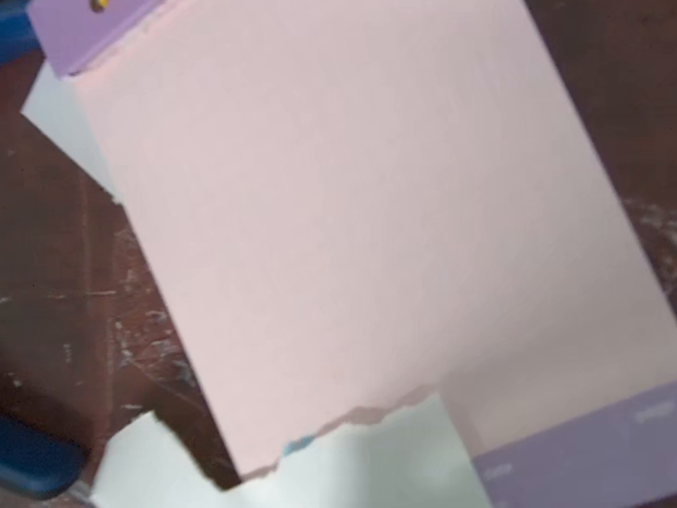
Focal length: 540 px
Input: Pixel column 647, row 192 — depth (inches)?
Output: 4.2
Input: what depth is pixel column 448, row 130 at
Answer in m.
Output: 0.104
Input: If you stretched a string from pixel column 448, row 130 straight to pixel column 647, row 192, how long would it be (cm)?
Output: 4.1
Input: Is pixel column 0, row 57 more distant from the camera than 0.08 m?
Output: Yep.
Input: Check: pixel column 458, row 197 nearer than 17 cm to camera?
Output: Yep.
